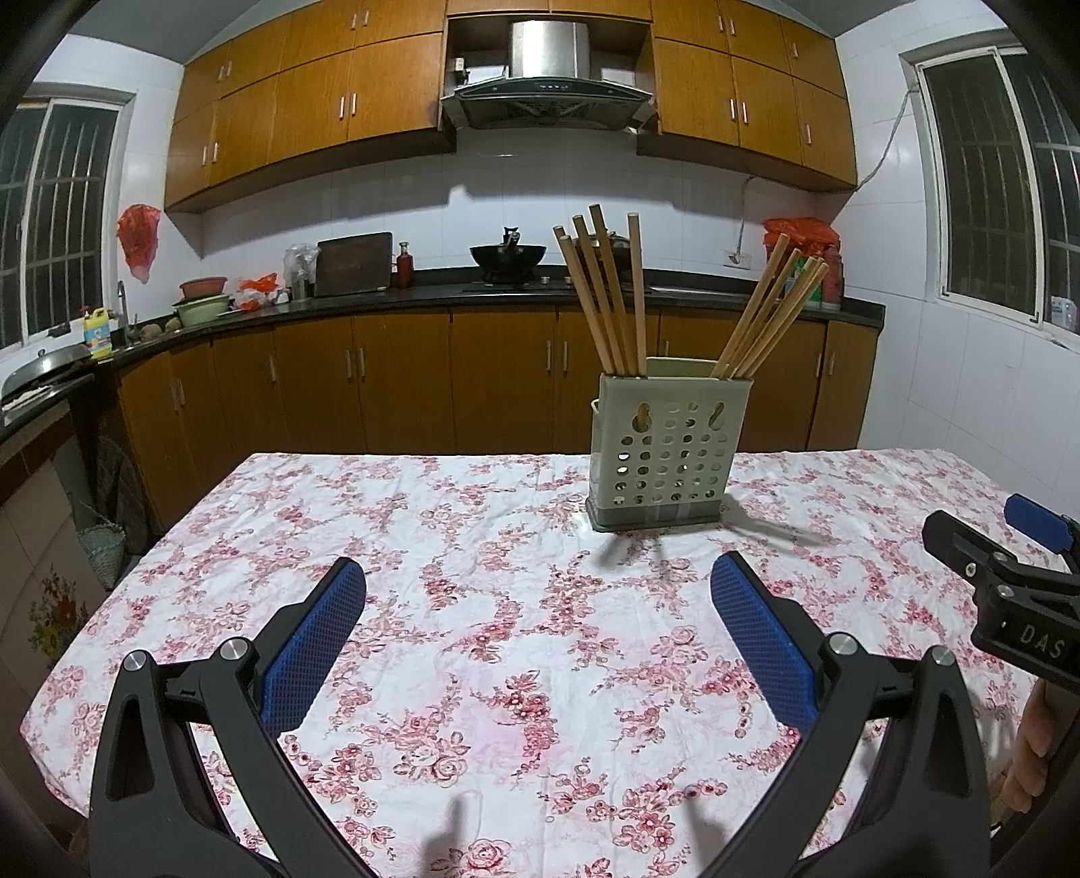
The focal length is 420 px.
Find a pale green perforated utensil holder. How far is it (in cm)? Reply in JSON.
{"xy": [665, 431], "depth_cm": 33.7}
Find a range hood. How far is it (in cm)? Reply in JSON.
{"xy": [549, 90], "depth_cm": 121.9}
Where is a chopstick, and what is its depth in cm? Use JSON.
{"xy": [744, 327], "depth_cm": 29.8}
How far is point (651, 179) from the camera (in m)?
1.753
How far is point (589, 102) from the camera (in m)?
1.321
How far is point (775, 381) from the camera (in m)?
1.562
